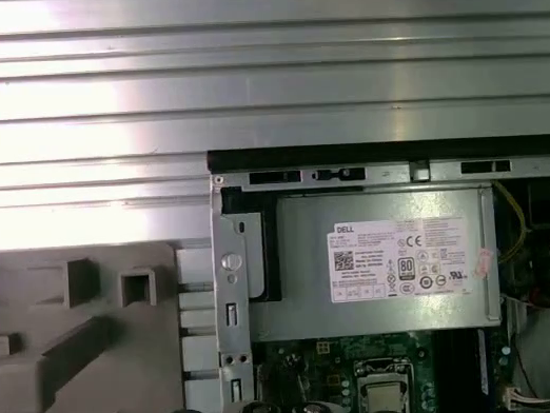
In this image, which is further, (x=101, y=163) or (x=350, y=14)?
(x=350, y=14)

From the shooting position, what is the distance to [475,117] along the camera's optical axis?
40.2 cm

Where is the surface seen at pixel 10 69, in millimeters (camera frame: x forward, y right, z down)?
(372, -244, -127)

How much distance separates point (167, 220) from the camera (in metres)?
0.37

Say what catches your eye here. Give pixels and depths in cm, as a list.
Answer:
- grey holder (144, 382): 35.8 cm

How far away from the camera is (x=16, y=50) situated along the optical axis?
37.3 centimetres

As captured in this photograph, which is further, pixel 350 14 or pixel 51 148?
pixel 350 14

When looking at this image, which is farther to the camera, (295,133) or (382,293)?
(295,133)

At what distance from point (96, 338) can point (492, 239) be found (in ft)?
0.98

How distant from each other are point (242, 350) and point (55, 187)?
261 mm

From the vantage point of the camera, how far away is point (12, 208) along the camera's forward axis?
1.196ft

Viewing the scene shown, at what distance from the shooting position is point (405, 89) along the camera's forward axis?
1.306 feet

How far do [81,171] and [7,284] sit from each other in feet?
0.39

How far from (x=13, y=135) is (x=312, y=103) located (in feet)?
0.91

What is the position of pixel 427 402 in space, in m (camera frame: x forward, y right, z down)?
(0.366, 0.134, 0.173)

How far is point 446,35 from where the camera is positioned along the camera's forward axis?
404 millimetres

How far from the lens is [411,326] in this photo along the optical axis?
229 mm

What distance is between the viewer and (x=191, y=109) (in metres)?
0.38
